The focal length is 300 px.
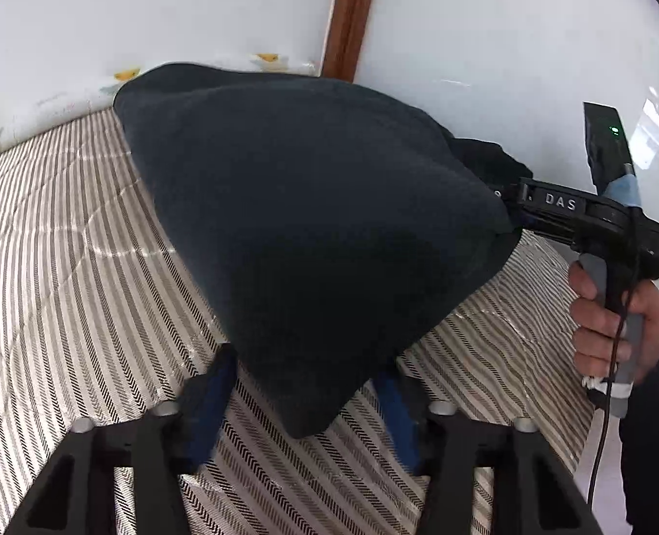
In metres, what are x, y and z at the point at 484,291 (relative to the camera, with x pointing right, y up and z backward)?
(0.114, -0.017, -0.198)

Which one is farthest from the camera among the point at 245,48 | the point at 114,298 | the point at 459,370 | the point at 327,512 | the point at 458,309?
the point at 245,48

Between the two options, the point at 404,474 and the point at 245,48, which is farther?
the point at 245,48

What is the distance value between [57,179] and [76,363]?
0.19m

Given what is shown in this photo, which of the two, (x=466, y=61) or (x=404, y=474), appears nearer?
(x=404, y=474)

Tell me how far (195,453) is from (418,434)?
5.7 cm

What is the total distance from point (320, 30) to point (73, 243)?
0.57 metres

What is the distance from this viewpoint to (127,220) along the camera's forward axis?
0.16 meters

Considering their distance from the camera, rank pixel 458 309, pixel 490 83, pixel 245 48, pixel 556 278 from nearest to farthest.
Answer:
pixel 458 309
pixel 556 278
pixel 490 83
pixel 245 48

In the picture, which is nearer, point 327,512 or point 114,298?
point 327,512

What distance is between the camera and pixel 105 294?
0.13 m

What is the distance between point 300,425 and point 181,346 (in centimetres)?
6.6

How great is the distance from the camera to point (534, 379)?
0.517 ft

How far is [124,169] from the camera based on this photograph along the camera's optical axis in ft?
0.65

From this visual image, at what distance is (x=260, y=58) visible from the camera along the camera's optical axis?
1.311 ft

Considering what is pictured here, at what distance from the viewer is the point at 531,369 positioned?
16.2 centimetres

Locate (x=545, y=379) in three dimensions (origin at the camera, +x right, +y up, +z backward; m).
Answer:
(0.156, -0.077, -0.160)

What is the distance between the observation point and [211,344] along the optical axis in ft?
0.42

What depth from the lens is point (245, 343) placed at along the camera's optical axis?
0.345 feet

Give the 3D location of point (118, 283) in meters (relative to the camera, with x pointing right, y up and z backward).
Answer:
(-0.115, -0.008, -0.134)

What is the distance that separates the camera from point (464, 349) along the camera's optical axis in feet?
0.53

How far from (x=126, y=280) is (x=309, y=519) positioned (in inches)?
5.88

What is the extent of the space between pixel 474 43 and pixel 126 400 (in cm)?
55.4
